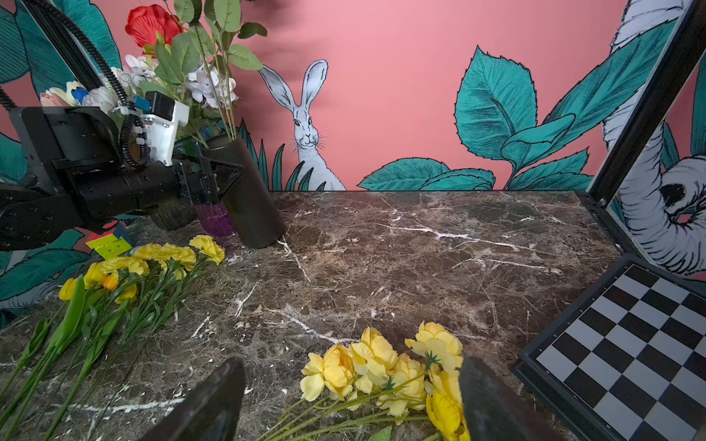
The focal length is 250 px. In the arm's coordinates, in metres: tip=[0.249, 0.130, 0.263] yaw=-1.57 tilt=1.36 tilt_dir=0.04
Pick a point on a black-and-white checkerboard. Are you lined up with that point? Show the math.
Black-and-white checkerboard: at (626, 344)
Going straight down, the gripper lands: below the picture
Gap right in the picture ≈ 0.289 m
Gap up in the picture ≈ 0.104 m
Picture right, in the arm's axes = (cos(yaw), sin(yaw)) = (cos(-1.57), sin(-1.57)) = (0.001, -1.000)
Picture up, in the arm's axes = (-sin(yaw), cos(yaw)) = (1.000, 0.001)
Move = gap right × picture right + gap up × picture up = 0.289 × (0.001, -1.000) + 0.104 × (1.000, 0.001) = (0.104, -0.289) m
Goal = tip + move = (0.249, 0.130) + (0.104, -0.289) = (0.353, -0.159) m
Distance to move = √(0.104² + (-0.289)²) = 0.307 m
Lined up (within 0.02 m)? 0.307 ≥ 0.02, so no
